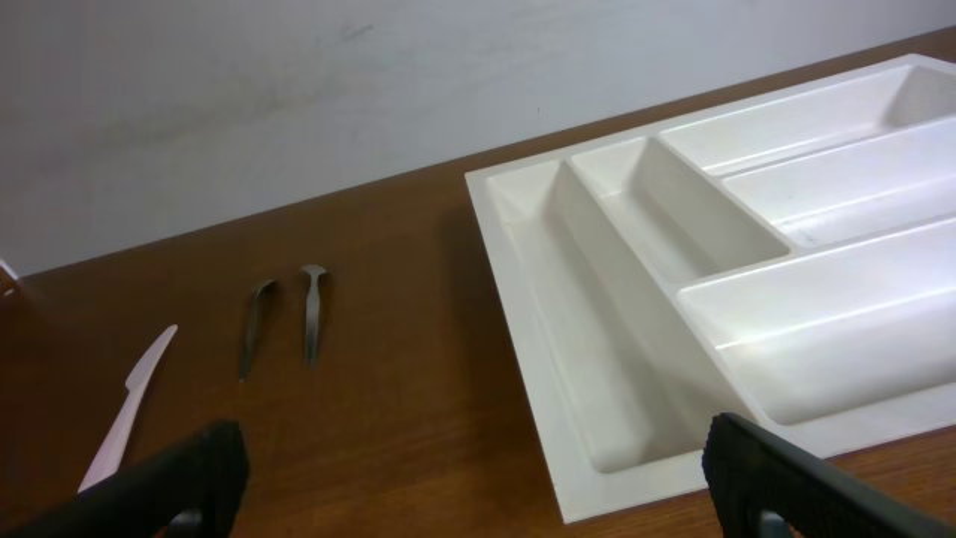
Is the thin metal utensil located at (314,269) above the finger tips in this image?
yes

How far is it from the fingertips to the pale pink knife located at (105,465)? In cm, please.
36.4

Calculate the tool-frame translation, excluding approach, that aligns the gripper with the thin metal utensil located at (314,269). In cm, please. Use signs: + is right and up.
(-16.2, -13.5)

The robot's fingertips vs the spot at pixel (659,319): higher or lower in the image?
lower

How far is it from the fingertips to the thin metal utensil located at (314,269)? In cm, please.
41.1

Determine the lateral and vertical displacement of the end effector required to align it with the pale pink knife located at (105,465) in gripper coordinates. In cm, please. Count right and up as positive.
(-25.9, -19.5)

